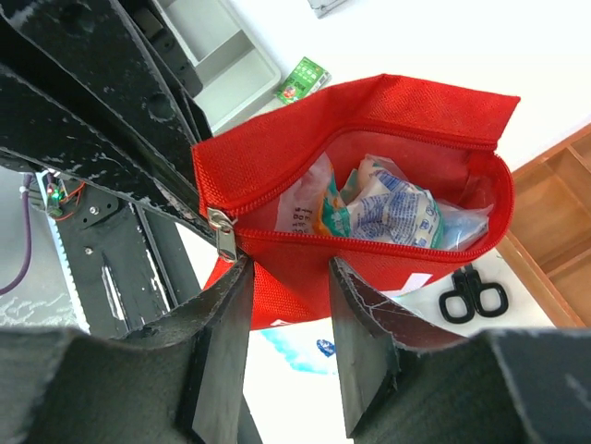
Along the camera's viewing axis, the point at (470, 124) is 0.18 m out.
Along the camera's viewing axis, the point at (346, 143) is 0.18 m out.
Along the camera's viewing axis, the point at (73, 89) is 0.10 m out.
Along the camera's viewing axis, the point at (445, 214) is 0.19 m out.
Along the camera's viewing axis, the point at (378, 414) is 0.07 m out.
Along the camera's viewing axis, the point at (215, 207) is 0.12 m out.
